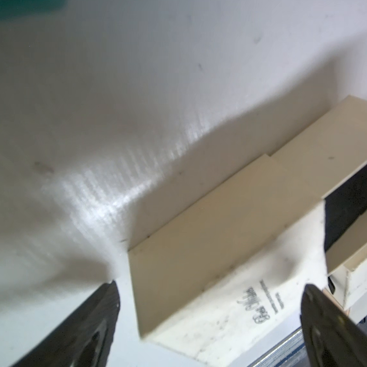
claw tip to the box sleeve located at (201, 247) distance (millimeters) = 25
